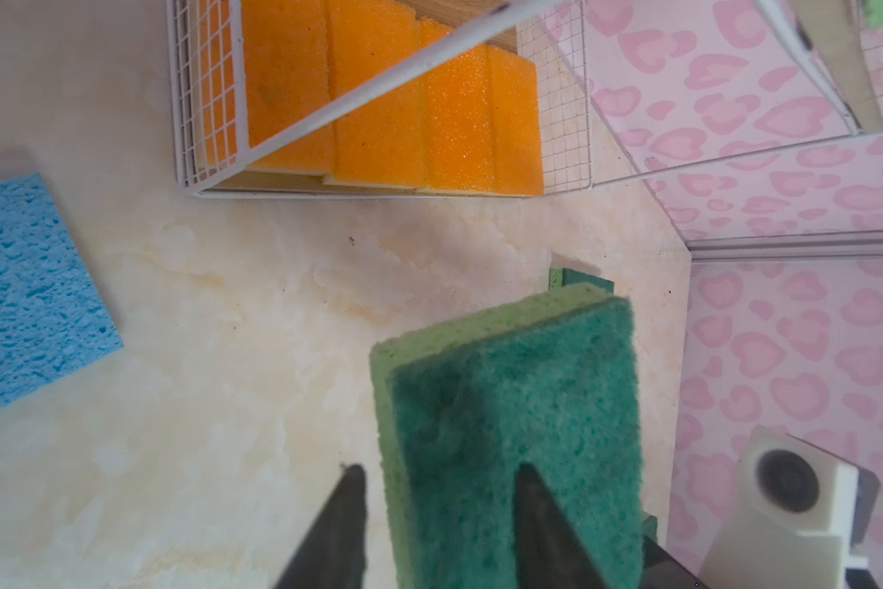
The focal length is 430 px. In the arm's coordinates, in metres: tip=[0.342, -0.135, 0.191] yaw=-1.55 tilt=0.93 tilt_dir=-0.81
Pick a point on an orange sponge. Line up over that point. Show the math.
Orange sponge: pixel (512, 73)
Spot straight below the gripper: (425, 487)
Gap right in the picture ~ 0.233 m
Gap up in the picture ~ 0.215 m
Picture right, in the arm's axes = (cos(yaw), sin(yaw)) = (cos(-1.55), sin(-1.55)) = (0.021, -1.000)
Picture up, in the arm's axes = (-sin(yaw), cos(yaw)) = (1.000, 0.021)
Move = gap right * picture right + gap up * picture up = 0.233 * (0.021, -1.000) + 0.215 * (1.000, 0.021) = (0.220, -0.228) m
New position = tip + move = (0.342, -0.135) + (0.220, -0.228) = (0.562, -0.363) m
Length of the move = sqrt(0.220**2 + (-0.228)**2) = 0.317 m
Lined up already (within 0.02 m)? 0.317 >= 0.02, so no
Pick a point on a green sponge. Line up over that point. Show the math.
Green sponge: pixel (503, 388)
Spot straight below the gripper: (425, 487)
Gap right in the picture ~ 0.016 m
Gap up in the picture ~ 0.019 m
Picture right, in the arm's axes = (cos(yaw), sin(yaw)) = (cos(-1.55), sin(-1.55)) = (0.021, -1.000)
Picture up, in the arm's axes = (-sin(yaw), cos(yaw)) = (1.000, 0.021)
Move = gap right * picture right + gap up * picture up = 0.016 * (0.021, -1.000) + 0.019 * (1.000, 0.021) = (0.019, -0.016) m
New position = tip + move = (0.342, -0.135) + (0.019, -0.016) = (0.361, -0.151) m
Length of the move = sqrt(0.019**2 + (-0.016)**2) = 0.025 m
Lined up already (within 0.02 m)? 0.025 >= 0.02, so no
